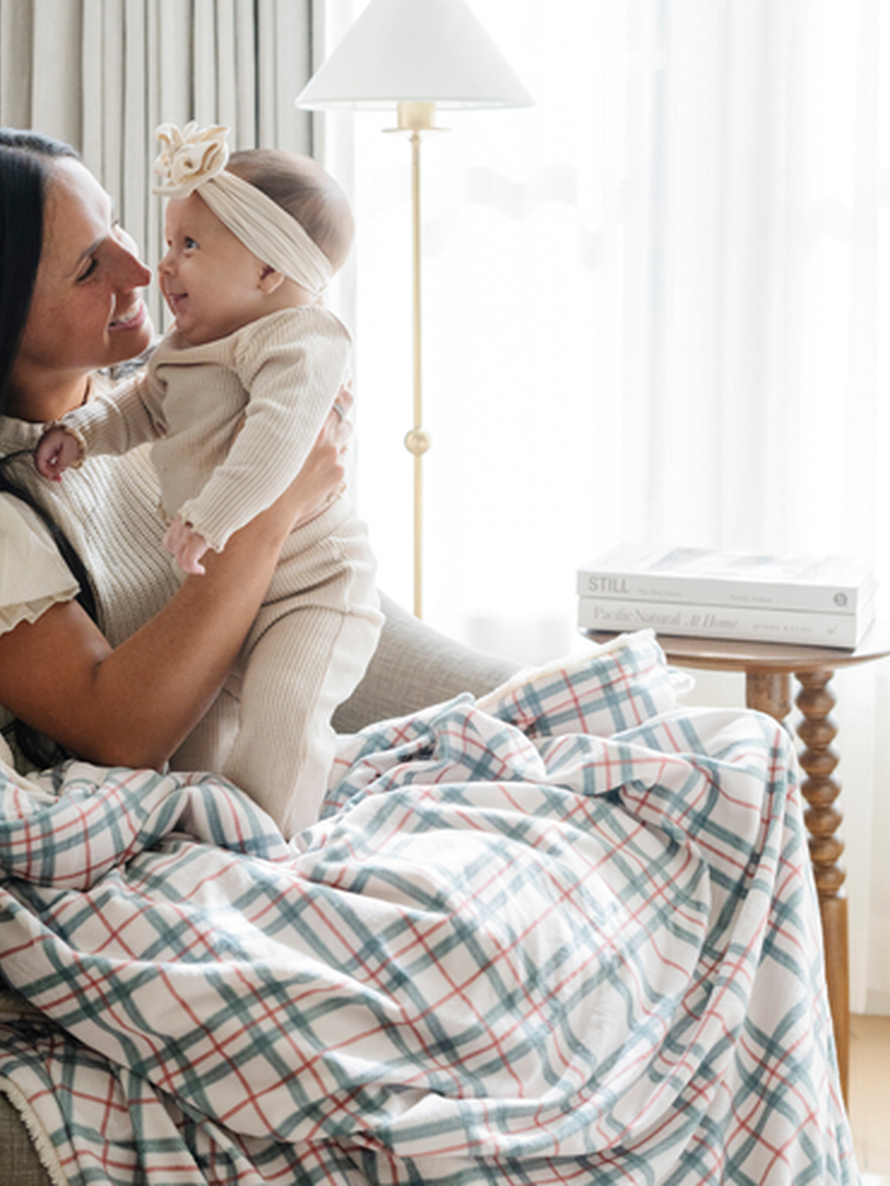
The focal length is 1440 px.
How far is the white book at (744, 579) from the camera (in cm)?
182.3
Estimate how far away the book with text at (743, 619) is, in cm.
179.0
